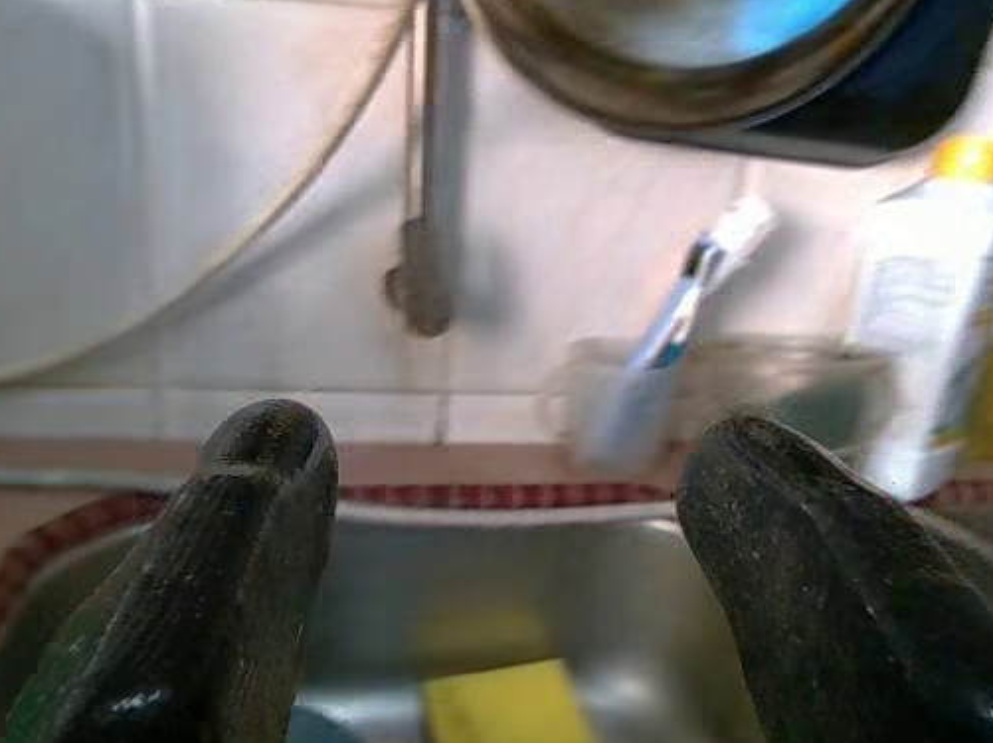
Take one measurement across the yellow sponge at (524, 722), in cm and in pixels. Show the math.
Physical size ≈ 9.5 cm
Opposite edges: (433, 738), (583, 713)
Size in the image = √((583 − 433)² + (738 − 713)²) = 152 px
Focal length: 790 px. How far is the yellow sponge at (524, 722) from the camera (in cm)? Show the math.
Distance from the camera = focal length × physical size / size in the image = 790 × 9.5 / 152 = 49.4 cm
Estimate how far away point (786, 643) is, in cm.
7.8
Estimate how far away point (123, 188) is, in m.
0.47
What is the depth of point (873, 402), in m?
0.51
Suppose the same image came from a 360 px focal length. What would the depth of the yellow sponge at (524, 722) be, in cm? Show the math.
Distance from the camera = focal length × physical size / size in the image = 360 × 9.5 / 152 = 22.5 cm
